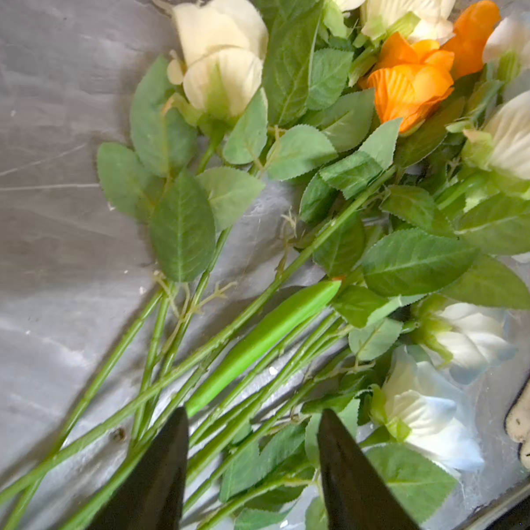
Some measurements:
Query: How far to the left or right of where the gripper is pointing is the orange flower at <478, 20>?
Result: 17 centimetres right
Query: Please report the up or down distance, in the wrist camera image, between the gripper's pointing line and the orange flower at <478, 20>.
Result: 13 centimetres up
Query: Ignoring left-right and up-down, how far ahead of the fingers along the approach axis is the orange flower at <478, 20>?
Result: approximately 20 centimetres
